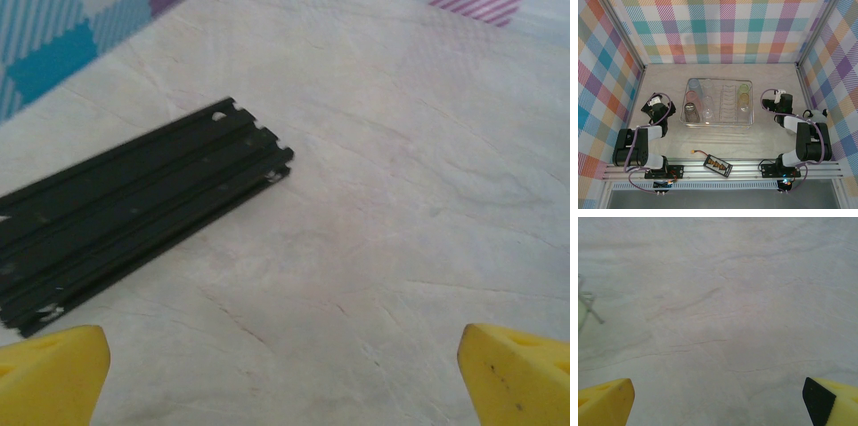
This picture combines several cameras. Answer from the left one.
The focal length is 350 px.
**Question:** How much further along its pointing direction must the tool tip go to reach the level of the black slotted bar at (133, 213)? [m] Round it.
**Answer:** 0.08 metres

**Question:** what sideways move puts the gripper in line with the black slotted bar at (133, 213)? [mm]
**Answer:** 68 millimetres to the left

